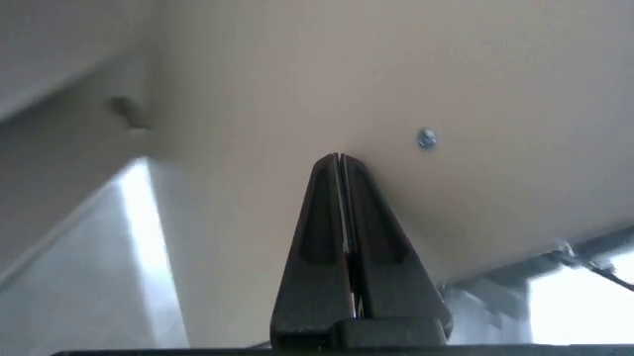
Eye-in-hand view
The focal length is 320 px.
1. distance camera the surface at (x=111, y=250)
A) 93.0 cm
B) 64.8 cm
B
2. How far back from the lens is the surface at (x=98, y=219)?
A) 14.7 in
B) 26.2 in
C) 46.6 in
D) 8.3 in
B
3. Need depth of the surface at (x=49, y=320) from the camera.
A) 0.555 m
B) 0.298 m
A
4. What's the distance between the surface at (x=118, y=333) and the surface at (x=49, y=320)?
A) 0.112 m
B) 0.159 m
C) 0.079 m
A
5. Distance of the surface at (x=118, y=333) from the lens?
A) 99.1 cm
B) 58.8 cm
B
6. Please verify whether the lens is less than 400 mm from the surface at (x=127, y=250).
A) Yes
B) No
B
